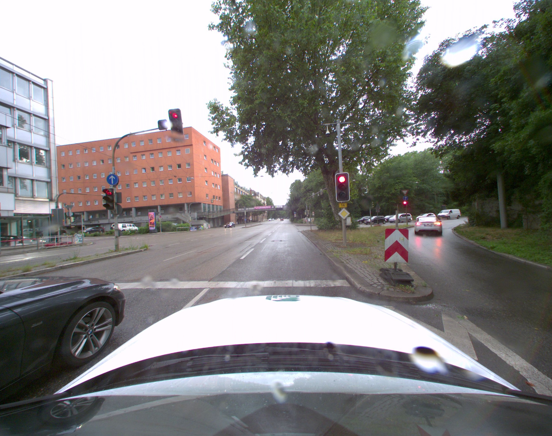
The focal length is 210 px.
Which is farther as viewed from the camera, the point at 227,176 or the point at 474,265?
the point at 227,176

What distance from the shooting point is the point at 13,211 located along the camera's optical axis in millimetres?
17700

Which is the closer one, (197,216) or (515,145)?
(515,145)

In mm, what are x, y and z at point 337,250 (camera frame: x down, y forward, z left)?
(1393, 8546, -2370)

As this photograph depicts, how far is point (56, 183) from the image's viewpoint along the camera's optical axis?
23.7m

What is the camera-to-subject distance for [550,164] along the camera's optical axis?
23.2 feet

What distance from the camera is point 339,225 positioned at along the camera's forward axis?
860 inches

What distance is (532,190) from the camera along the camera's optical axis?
12.8 m

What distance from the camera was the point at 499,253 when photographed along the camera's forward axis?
345 inches

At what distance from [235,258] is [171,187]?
57.8 m

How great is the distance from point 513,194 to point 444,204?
55.5 m

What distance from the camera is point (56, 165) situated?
2387 centimetres

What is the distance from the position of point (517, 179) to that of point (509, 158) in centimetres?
1615

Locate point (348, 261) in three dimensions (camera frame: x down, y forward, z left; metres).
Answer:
(1.37, 6.42, -2.15)

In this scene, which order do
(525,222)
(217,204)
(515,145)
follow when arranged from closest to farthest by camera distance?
(515,145)
(525,222)
(217,204)

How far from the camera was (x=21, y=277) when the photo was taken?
232 centimetres

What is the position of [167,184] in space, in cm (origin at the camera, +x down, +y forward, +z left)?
(-891, 5773, 3127)

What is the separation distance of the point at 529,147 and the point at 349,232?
11868mm

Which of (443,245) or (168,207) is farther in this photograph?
(168,207)

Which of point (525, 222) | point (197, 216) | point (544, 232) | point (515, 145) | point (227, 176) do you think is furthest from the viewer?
point (227, 176)

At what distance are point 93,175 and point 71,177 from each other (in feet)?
23.4

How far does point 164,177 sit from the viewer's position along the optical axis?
2277 inches

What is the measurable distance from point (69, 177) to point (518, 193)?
9520 centimetres
